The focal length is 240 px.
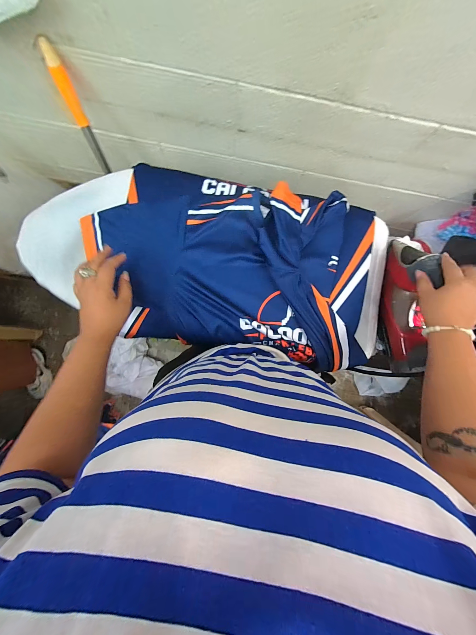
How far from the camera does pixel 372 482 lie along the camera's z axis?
138 mm

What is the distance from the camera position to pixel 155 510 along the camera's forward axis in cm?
12.2

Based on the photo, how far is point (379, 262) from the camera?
50.5 centimetres

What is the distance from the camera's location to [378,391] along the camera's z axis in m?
1.211

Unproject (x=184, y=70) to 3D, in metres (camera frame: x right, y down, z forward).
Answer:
(-0.100, -0.461, 0.444)

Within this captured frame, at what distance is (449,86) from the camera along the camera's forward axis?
398 mm

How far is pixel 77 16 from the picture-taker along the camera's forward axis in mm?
385

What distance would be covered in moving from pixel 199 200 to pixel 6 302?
4.055ft

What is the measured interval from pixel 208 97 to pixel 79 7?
223mm

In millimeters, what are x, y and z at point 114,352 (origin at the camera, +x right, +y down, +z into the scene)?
(-576, 164, 1108)

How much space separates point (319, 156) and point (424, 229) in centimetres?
47.6

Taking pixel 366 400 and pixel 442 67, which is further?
pixel 366 400

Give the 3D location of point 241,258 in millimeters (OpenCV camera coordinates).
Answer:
(7, -118, 476)

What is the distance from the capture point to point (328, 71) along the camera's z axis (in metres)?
0.409

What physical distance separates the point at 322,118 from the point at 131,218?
1.465 feet

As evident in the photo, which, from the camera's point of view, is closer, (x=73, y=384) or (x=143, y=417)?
(x=143, y=417)

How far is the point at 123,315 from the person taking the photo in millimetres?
396

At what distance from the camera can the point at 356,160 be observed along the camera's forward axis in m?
0.599

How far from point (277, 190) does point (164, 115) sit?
13.80 inches

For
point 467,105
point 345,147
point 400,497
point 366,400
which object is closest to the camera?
point 400,497

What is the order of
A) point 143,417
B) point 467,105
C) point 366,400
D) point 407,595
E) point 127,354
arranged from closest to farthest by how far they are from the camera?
point 407,595
point 143,417
point 467,105
point 127,354
point 366,400

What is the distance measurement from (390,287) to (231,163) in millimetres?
536

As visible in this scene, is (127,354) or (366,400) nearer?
(127,354)
